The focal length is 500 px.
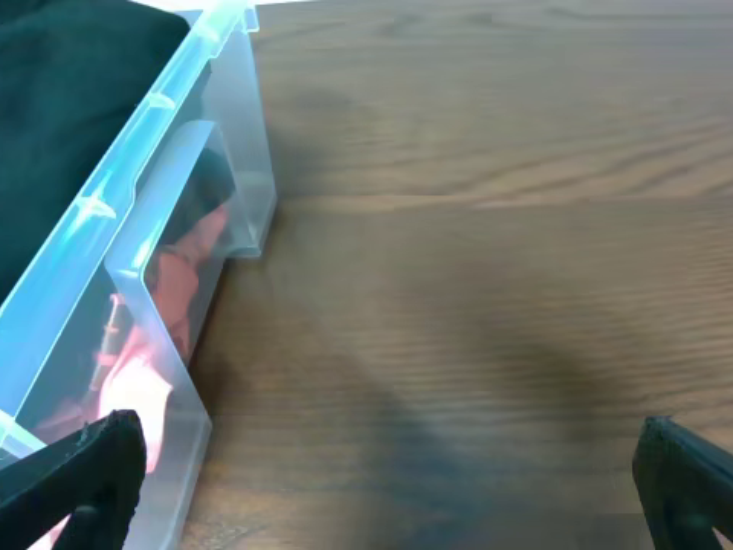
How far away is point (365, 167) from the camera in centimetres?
34.6

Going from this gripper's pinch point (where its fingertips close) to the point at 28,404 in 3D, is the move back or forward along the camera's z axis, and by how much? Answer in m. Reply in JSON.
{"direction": "forward", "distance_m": 0.019}

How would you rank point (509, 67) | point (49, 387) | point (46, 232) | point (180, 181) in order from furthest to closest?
point (509, 67), point (180, 181), point (46, 232), point (49, 387)

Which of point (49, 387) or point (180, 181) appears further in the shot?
point (180, 181)

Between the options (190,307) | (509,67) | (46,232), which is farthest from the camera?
(509,67)

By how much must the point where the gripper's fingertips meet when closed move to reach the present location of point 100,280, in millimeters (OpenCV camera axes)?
(-78, -33, 45)

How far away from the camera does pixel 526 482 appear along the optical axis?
0.666ft

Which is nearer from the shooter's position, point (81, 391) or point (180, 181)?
point (81, 391)

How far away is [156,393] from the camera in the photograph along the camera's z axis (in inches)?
7.19

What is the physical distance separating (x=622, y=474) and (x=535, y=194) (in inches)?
6.87

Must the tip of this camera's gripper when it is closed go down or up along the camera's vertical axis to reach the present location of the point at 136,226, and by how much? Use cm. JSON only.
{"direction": "up", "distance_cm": 5.0}

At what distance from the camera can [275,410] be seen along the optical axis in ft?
0.777

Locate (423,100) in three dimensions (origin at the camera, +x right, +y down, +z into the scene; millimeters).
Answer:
(46, -140, 393)

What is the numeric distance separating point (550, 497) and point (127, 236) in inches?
7.30

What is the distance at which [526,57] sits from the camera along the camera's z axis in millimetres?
422

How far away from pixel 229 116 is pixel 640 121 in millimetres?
288

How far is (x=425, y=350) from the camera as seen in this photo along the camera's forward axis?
9.77 inches

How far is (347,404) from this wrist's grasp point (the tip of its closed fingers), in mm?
143

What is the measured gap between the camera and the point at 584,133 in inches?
13.61

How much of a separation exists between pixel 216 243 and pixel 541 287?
0.594 feet

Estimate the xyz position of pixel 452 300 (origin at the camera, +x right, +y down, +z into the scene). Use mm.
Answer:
(47, 14, 266)

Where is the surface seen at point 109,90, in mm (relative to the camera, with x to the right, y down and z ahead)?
(-94, -67, 184)

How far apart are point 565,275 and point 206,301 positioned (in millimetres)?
197

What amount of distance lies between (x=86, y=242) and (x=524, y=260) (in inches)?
8.65

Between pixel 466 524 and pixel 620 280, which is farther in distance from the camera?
pixel 620 280

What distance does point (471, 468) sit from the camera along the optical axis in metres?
0.209

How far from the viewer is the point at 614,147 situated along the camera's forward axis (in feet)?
1.095
